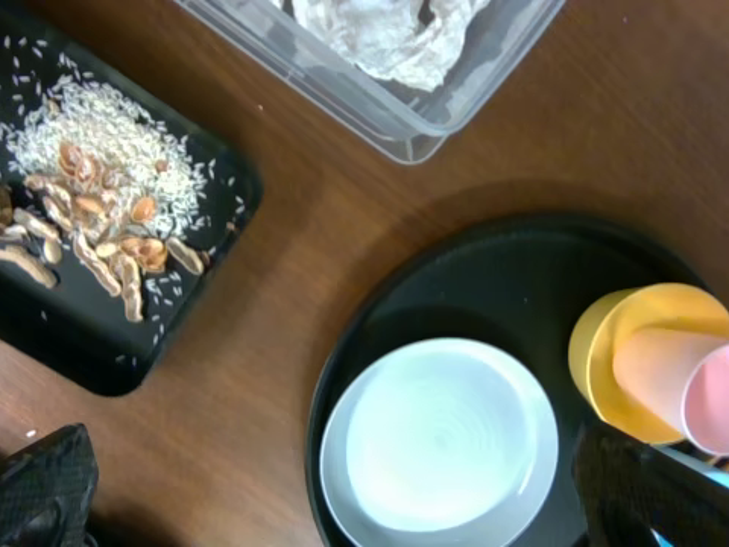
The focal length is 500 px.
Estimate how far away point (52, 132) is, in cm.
33.5
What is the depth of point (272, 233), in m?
0.36
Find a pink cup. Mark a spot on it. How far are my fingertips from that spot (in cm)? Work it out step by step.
Where the fingertips would meet: at (334, 449), depth ~ 9.5 cm
Pink cup: at (710, 380), depth ~ 31.5 cm
Ahead = object depth - fingertip depth = 31.5 - 9.5 = 22.0 cm
Right of the fingertips ~ 24.1 cm
Down from the fingertips ~ 3.5 cm
Straight-line distance = sqrt(ahead**2 + right**2 + down**2) = sqrt(22.0**2 + 24.1**2 + 3.5**2) = 32.8 cm
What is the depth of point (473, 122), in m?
0.37
